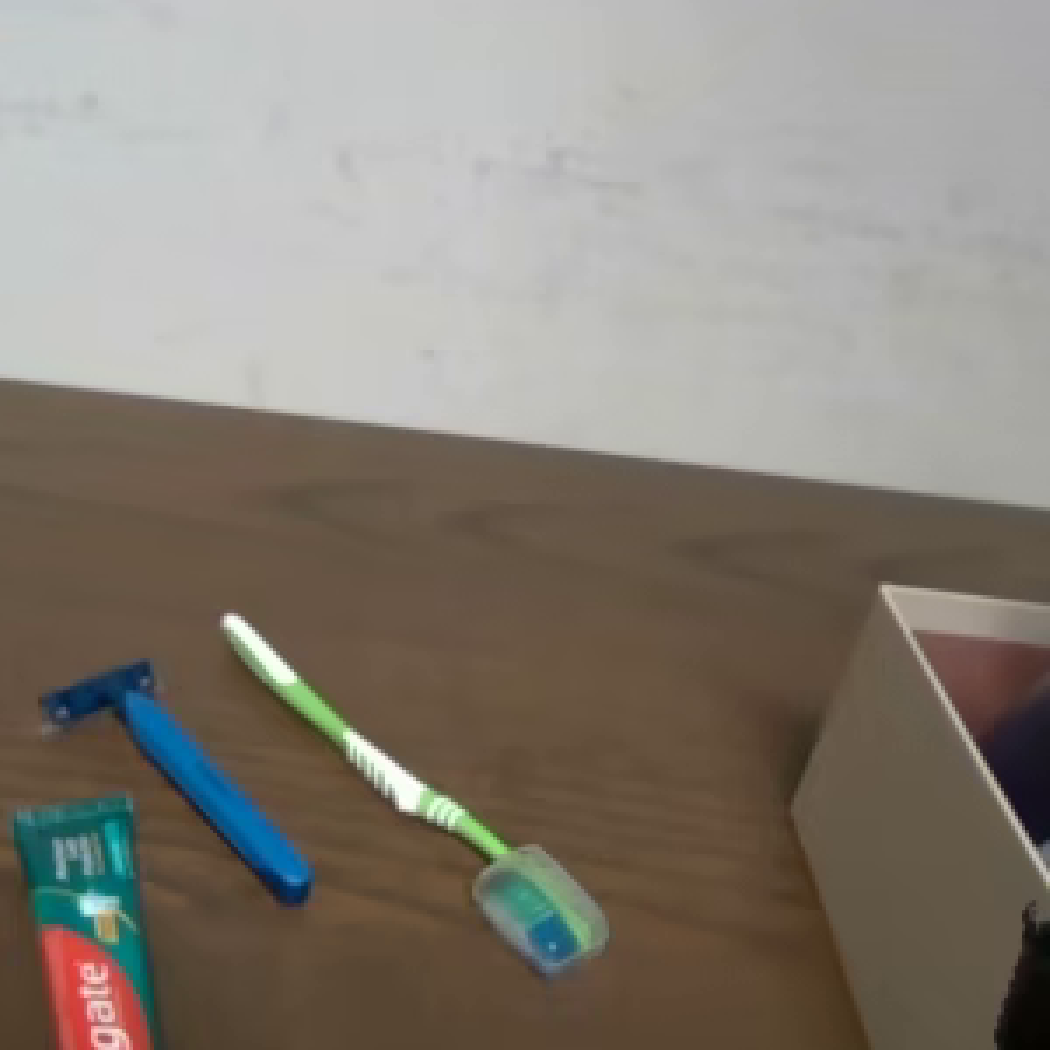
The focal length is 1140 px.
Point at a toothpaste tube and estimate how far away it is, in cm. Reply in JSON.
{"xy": [71, 838], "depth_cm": 31.9}
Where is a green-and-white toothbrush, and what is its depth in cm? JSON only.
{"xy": [530, 897], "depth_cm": 32.1}
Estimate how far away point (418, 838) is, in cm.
35.4
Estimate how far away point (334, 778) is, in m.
0.371
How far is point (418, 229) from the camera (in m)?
0.567
